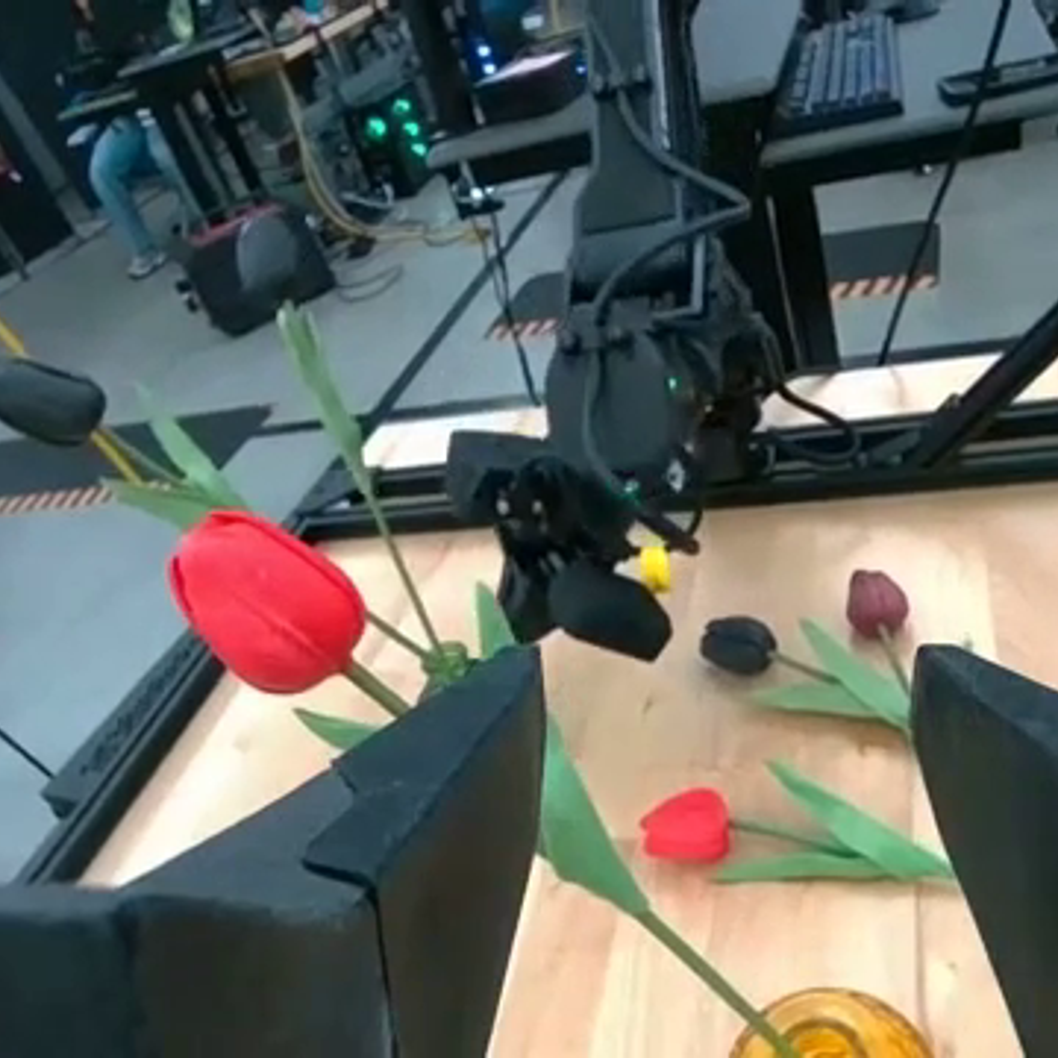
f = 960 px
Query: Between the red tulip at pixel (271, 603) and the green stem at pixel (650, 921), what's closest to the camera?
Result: the red tulip
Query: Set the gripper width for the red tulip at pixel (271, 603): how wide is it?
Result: around 3.2 centimetres
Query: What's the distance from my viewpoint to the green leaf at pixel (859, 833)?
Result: around 45.0 centimetres
